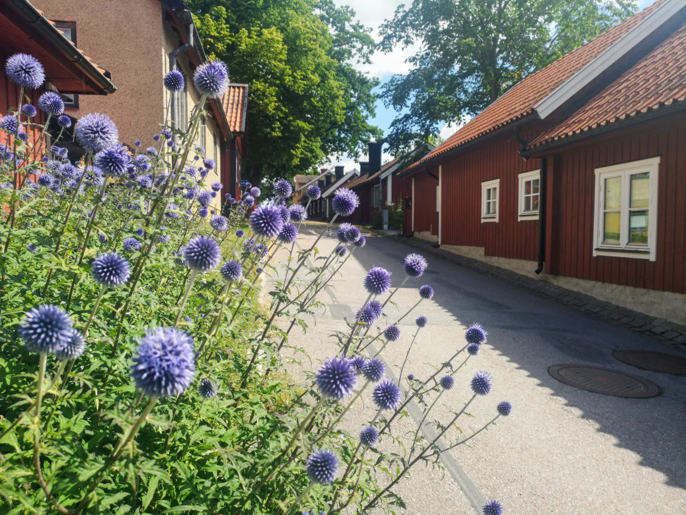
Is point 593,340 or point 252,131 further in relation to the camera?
point 252,131

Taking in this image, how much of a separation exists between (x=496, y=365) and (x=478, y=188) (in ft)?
33.0

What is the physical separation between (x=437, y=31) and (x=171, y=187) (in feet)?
84.2

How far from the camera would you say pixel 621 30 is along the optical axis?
39.7 feet

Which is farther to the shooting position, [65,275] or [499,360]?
[499,360]

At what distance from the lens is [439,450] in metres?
2.45

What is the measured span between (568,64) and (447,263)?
685 centimetres

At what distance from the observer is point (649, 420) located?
14.0 feet

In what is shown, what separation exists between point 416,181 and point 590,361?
56.6 feet

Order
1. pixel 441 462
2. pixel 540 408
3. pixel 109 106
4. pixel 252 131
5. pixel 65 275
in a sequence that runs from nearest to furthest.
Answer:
pixel 65 275, pixel 441 462, pixel 540 408, pixel 109 106, pixel 252 131

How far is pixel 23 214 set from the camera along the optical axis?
3.17 metres

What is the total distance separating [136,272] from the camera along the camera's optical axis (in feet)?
6.99

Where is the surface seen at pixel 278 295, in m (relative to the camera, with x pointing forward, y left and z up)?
(2.55, 0.37, -0.22)

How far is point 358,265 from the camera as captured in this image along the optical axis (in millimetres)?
12469

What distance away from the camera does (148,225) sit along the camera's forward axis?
238cm

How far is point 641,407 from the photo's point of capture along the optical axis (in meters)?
4.56

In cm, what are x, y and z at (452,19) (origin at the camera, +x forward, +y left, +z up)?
(2362, -574, 1250)

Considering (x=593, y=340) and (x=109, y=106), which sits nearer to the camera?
(x=593, y=340)

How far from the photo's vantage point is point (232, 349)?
223 cm

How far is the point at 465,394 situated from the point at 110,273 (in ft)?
12.9

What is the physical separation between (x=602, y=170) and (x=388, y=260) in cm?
613

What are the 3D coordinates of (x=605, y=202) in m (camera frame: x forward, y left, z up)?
(9.18, -5.37, 1.12)

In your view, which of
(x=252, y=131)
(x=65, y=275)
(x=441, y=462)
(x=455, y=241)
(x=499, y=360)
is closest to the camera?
(x=65, y=275)
